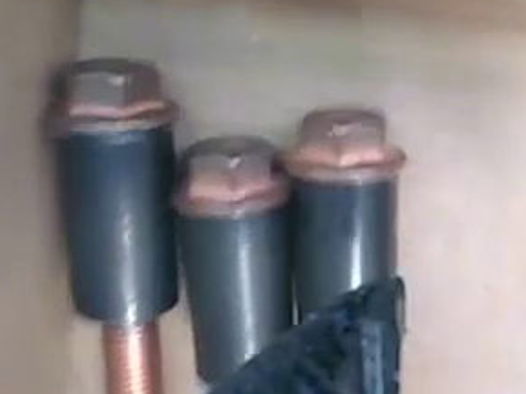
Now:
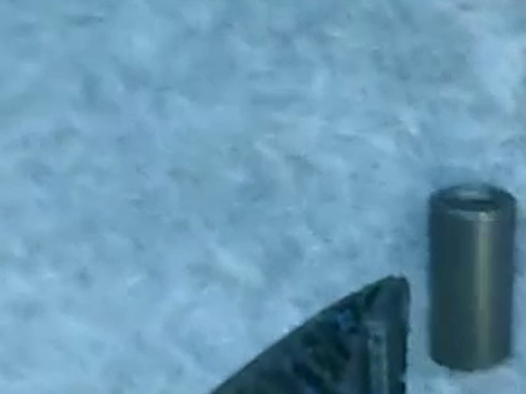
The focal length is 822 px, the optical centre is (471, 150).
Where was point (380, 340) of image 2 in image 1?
on the gripper
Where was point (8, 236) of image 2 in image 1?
out of view
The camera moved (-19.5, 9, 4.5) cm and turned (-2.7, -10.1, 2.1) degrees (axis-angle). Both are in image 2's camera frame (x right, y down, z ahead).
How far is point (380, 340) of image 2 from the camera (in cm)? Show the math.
In image 1: it moves with the camera, so can't triangulate
Depth by eye ~ 11.5 cm
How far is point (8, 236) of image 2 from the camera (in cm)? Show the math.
In image 1: out of view, so can't triangulate
Depth by eye ~ 18.7 cm
